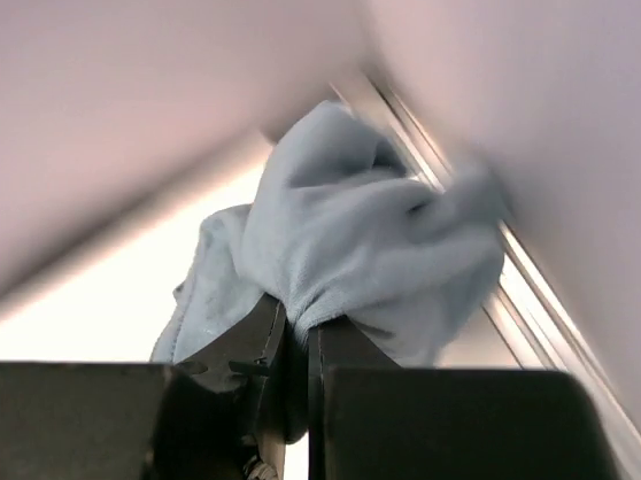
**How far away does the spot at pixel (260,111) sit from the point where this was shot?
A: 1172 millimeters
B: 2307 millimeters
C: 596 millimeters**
C

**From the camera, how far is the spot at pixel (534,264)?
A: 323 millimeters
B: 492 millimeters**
B

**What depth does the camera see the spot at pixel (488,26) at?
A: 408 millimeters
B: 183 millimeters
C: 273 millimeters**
C

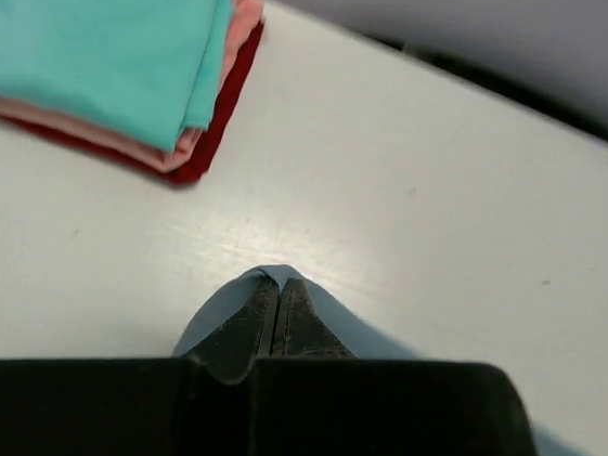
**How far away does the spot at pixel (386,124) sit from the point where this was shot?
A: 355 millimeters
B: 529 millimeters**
B

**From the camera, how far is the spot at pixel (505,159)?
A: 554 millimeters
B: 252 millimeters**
A

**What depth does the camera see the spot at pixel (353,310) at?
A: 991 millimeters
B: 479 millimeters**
B

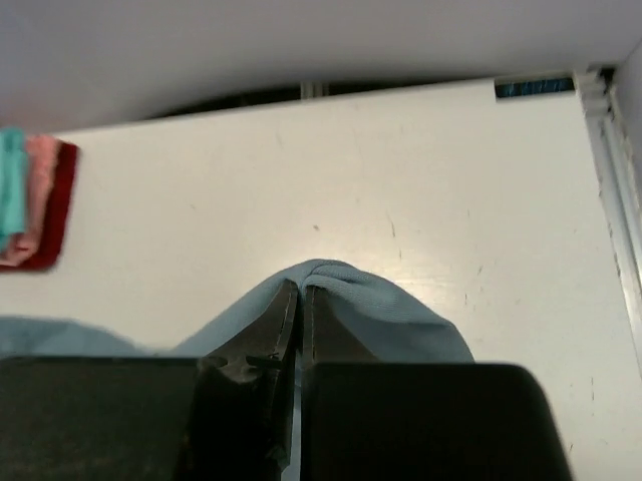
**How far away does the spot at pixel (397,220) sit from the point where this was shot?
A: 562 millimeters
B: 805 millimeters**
A

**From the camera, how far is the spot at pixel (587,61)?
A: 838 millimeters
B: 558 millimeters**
B

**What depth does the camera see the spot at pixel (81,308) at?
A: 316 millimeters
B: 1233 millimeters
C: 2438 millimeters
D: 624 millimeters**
D

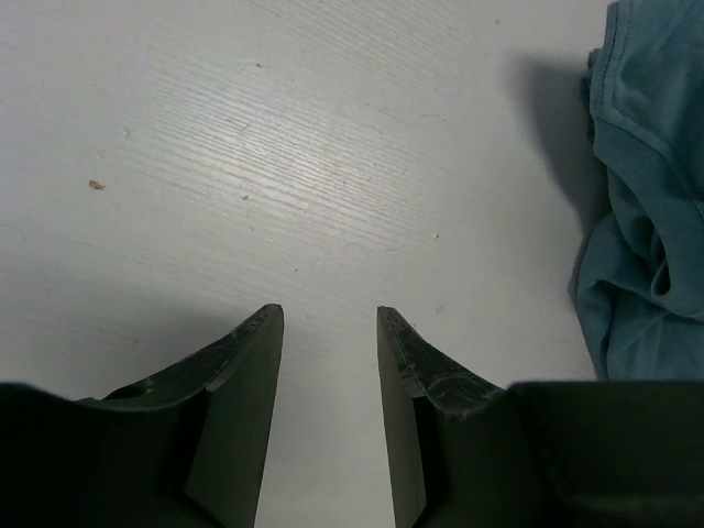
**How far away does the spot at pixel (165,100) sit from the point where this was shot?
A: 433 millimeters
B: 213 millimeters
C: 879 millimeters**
B

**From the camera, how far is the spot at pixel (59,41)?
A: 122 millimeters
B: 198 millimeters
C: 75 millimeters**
B

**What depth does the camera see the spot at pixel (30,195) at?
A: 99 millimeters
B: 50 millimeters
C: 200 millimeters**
C

